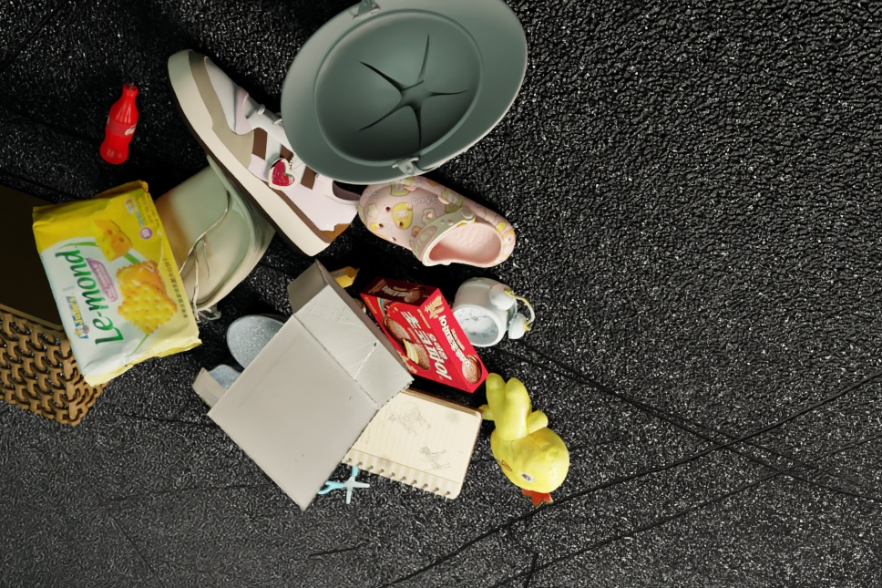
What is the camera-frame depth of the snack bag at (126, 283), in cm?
109.2
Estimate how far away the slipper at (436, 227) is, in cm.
100.5
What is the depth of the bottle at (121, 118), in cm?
108.5
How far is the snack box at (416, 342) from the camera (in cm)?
112.3
